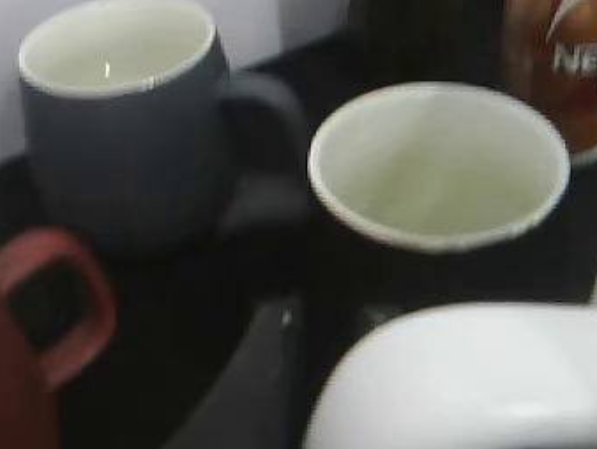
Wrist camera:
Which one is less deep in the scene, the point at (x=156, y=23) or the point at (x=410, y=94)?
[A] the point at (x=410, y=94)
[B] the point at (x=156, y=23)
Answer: A
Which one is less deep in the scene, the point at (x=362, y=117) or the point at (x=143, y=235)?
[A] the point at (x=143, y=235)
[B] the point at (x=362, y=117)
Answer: B
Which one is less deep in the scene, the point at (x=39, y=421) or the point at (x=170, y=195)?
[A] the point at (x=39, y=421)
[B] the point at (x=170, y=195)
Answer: A
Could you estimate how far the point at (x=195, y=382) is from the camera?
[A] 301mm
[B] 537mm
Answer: A
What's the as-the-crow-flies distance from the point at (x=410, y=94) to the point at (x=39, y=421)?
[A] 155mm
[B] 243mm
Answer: A
